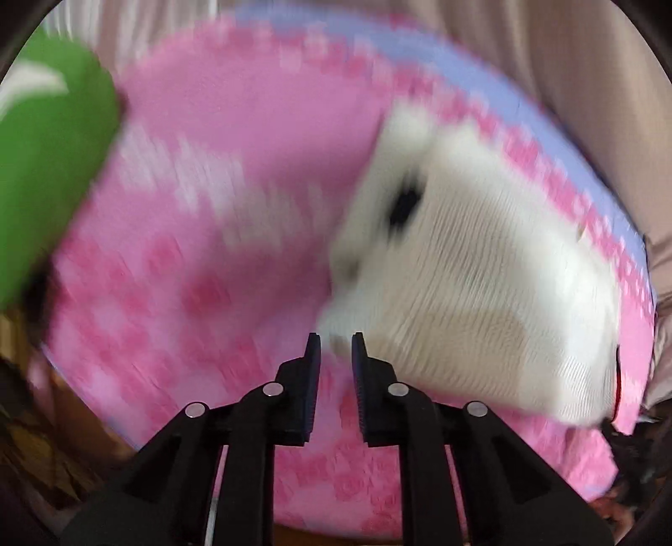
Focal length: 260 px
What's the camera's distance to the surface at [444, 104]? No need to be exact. 27 centimeters.
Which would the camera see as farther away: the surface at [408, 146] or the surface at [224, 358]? The surface at [408, 146].
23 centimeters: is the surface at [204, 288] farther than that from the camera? No.
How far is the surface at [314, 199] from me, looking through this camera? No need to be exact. 20 centimeters.
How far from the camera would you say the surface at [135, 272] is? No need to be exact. 17 centimeters.
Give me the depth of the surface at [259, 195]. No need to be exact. 20 centimeters.
